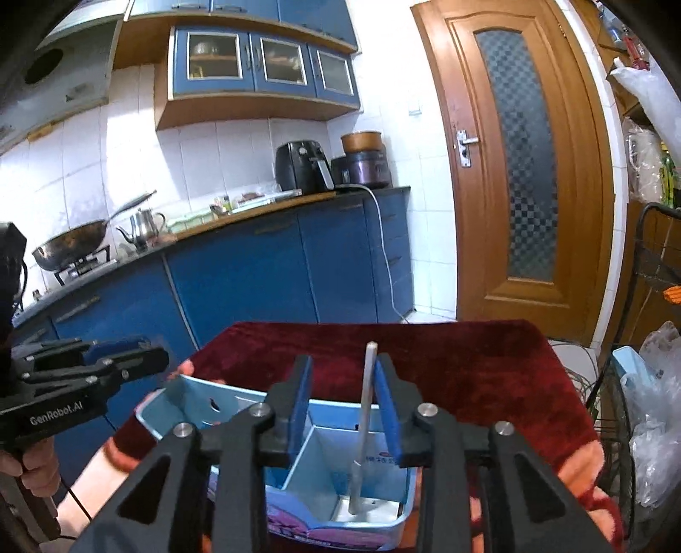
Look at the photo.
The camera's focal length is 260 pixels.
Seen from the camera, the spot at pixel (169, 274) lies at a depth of 585 mm.
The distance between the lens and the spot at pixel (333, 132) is 1480 mm.
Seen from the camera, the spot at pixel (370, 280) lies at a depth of 1235 mm.
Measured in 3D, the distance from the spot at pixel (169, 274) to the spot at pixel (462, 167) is 1235 mm.
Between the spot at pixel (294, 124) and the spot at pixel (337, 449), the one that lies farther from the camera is the spot at pixel (294, 124).
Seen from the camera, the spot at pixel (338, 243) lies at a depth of 1039 mm.
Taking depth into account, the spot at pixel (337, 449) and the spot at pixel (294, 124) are 1634 mm apart.
